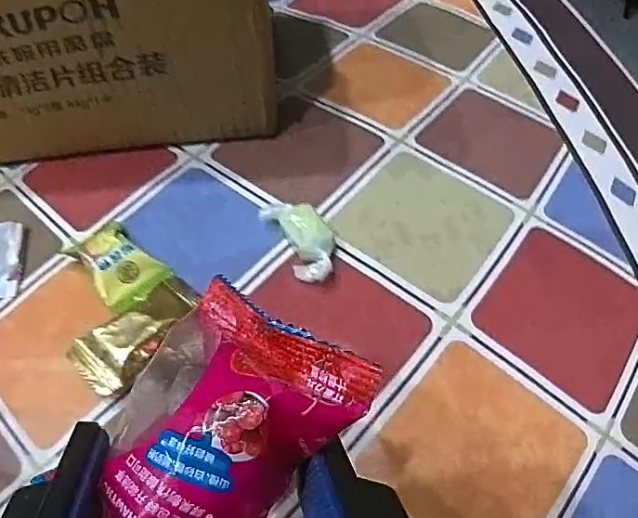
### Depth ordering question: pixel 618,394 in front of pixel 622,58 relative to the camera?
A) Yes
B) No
A

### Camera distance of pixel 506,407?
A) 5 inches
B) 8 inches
B

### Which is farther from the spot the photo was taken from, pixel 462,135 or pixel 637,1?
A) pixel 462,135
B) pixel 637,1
B

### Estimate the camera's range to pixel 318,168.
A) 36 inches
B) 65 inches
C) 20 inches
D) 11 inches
D

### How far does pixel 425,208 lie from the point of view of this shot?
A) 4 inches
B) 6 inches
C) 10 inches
C

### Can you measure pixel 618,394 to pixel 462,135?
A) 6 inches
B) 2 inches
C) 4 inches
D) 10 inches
A

